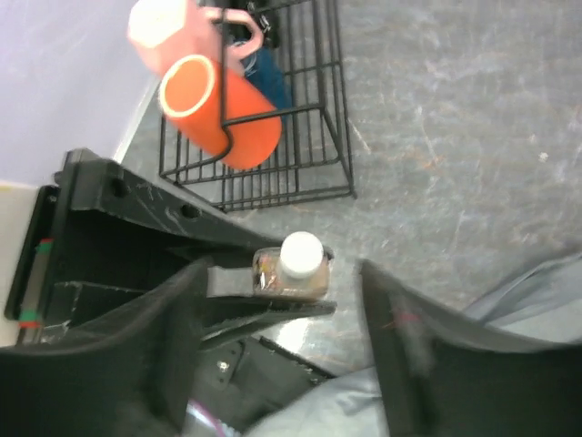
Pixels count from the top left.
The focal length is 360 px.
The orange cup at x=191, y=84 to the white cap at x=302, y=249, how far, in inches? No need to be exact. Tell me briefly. The estimated distance from the white cap at x=302, y=249 to the orange cup at x=191, y=84 is 9in.
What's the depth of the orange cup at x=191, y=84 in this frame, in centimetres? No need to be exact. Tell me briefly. The z-distance from the camera to the orange cup at x=191, y=84 is 30cm.
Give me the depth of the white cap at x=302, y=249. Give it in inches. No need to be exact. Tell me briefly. The white cap at x=302, y=249 has a depth from the camera of 5in.
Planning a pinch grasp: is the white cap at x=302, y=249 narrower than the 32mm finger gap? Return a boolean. true
